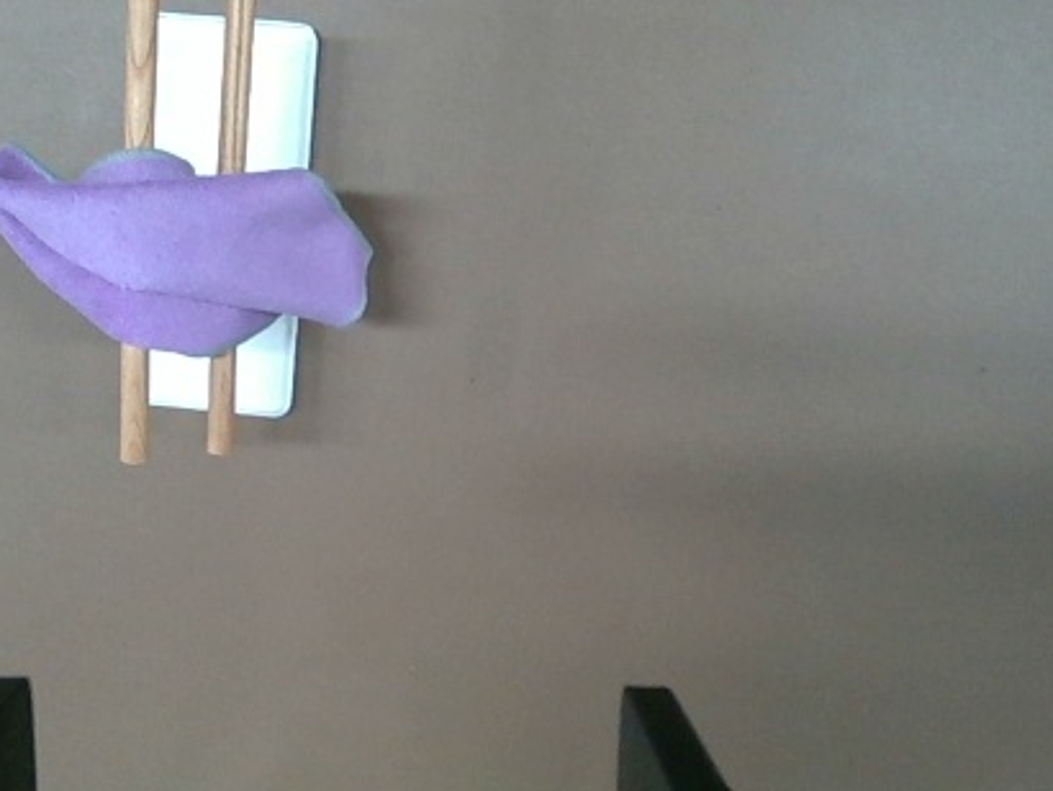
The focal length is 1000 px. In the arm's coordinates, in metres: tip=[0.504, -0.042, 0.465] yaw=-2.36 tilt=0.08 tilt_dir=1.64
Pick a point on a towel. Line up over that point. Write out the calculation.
Towel: pixel (178, 252)
Going straight down, the gripper lands at: (418, 351)
Error right in the picture ≈ -0.112 m
Error up in the picture ≈ 0.069 m
Picture right, in the arm's axes = (cos(yaw), sin(yaw)) = (cos(-2.36), sin(-2.36)) = (-0.710, -0.704)
Picture up, in the arm's axes = (-sin(yaw), cos(yaw)) = (0.704, -0.710)
Move = error right × picture right + error up × picture up = -0.112 × (-0.710, -0.704) + 0.069 × (0.704, -0.710) = (0.128, 0.030) m
Target = tip + move = (0.504, -0.042) + (0.128, 0.030) = (0.632, -0.012) m
Length of the move = √(0.128² + 0.030²) = 0.131 m
Lined up before the move (within 0.02 m)? 0.131 ≥ 0.02, so no
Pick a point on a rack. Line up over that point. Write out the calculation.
Rack: pixel (237, 98)
Going straight down, the gripper lands at: (418, 351)
Error right in the picture ≈ -0.088 m
Error up in the picture ≈ 0.145 m
Picture right, in the arm's axes = (cos(yaw), sin(yaw)) = (cos(-2.36), sin(-2.36)) = (-0.710, -0.704)
Picture up, in the arm's axes = (-sin(yaw), cos(yaw)) = (0.704, -0.710)
Move = error right × picture right + error up × picture up = -0.088 × (-0.710, -0.704) + 0.145 × (0.704, -0.710) = (0.165, -0.041) m
Target = tip + move = (0.504, -0.042) + (0.165, -0.041) = (0.669, -0.083) m
Length of the move = √(0.165² + (-0.041)²) = 0.170 m
Lined up before the move (within 0.02 m)? 0.170 ≥ 0.02, so no
